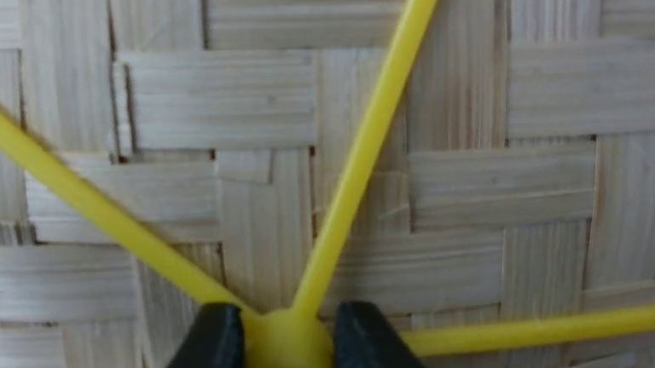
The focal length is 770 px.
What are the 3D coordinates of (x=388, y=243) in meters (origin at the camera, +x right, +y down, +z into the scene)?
(0.010, 0.010, 0.127)

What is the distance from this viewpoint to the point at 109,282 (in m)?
0.123

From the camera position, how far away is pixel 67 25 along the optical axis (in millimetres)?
112

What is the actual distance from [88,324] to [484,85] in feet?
0.244

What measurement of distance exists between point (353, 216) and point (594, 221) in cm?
4.0

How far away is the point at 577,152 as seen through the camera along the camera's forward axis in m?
0.126

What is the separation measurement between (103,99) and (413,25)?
1.88 inches

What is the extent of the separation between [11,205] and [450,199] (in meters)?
0.070

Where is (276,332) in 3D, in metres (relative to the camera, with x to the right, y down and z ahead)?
(-0.008, 0.023, 0.117)

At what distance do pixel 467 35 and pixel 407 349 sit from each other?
4.9 cm

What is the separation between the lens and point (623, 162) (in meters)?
0.127

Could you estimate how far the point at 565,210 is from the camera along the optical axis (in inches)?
5.07

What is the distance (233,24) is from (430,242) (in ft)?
0.155

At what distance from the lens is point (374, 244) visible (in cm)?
12.7

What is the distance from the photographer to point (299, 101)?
118 mm

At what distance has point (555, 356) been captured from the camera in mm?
139

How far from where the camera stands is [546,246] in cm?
13.1

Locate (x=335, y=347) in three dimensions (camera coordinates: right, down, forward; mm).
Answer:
(1, 23, 111)
